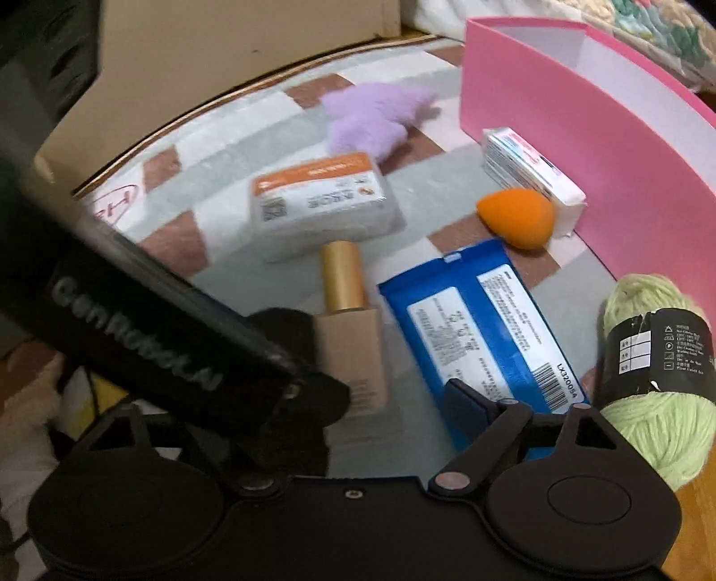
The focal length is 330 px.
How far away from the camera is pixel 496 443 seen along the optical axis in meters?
0.068

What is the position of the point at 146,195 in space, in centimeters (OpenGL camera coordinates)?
(-21.0, 11.6, -27.5)

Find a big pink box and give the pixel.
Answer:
[595,148]

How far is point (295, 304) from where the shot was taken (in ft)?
0.672

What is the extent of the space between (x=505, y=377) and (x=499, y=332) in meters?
0.025

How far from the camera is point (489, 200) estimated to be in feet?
0.640

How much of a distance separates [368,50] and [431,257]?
1.161ft

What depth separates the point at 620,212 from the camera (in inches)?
5.91

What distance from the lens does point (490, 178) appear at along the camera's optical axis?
22.9cm

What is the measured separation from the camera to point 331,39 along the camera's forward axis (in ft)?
1.129

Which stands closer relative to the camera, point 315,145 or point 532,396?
point 532,396

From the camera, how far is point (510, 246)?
0.666ft

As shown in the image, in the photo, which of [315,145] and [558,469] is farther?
[315,145]

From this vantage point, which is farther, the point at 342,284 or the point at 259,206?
the point at 259,206

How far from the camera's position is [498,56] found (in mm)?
161

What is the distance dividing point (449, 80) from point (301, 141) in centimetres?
19.2

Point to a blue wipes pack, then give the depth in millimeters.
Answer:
(483, 331), 167 millimeters

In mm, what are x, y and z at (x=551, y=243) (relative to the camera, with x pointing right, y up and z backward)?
(139, 47, -201)

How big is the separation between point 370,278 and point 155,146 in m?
0.325
